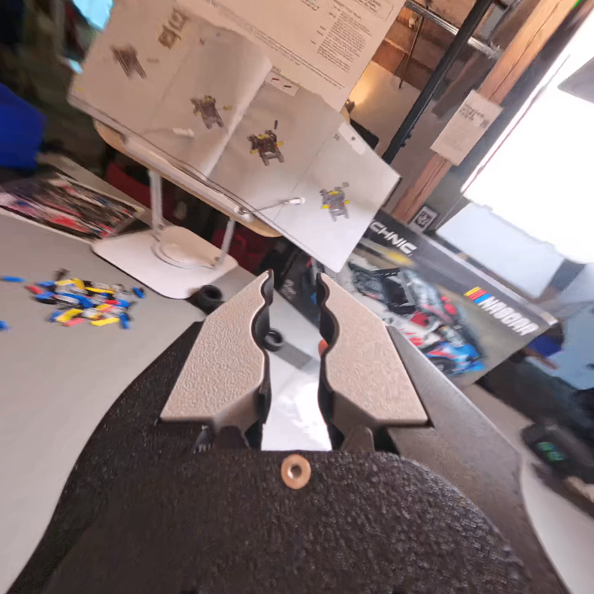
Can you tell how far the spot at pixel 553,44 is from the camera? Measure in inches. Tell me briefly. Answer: Looks like 87.6 inches.
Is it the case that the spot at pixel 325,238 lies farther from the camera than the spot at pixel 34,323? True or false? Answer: True
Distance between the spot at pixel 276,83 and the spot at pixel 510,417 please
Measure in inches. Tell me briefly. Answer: Approximately 29.5 inches.
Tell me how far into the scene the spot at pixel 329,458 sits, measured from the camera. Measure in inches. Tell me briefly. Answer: Roughly 2.0 inches.
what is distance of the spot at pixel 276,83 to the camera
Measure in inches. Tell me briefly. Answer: Its depth is about 14.2 inches.
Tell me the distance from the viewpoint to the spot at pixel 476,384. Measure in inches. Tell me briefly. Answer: 22.9 inches from the camera.
